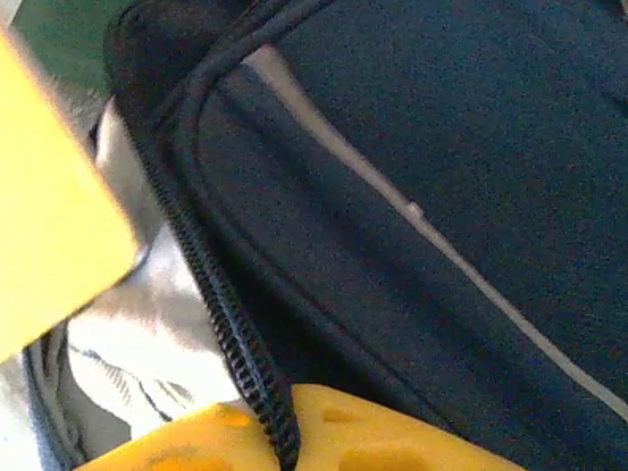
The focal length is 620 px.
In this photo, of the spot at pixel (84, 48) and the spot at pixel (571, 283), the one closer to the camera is the spot at pixel (571, 283).
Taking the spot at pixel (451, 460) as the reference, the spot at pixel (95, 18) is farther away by 203 mm.
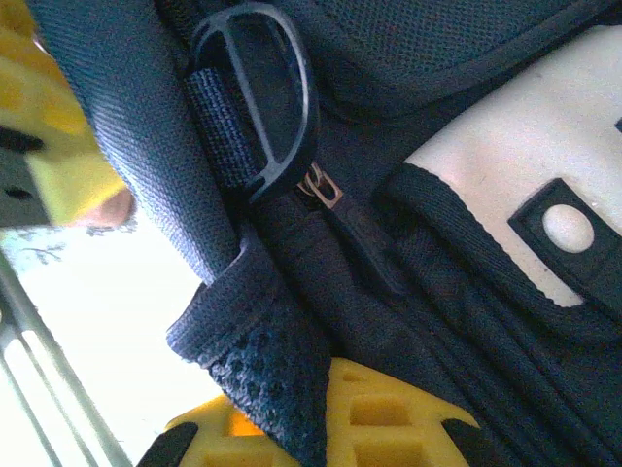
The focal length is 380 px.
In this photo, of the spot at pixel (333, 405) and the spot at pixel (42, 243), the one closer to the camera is the spot at pixel (333, 405).
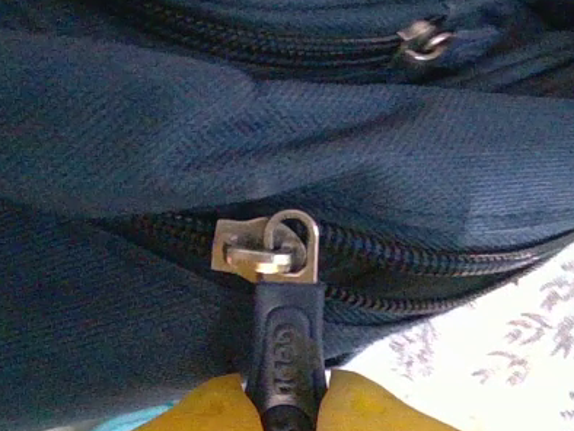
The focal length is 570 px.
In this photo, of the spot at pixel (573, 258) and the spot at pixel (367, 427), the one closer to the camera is the spot at pixel (367, 427).
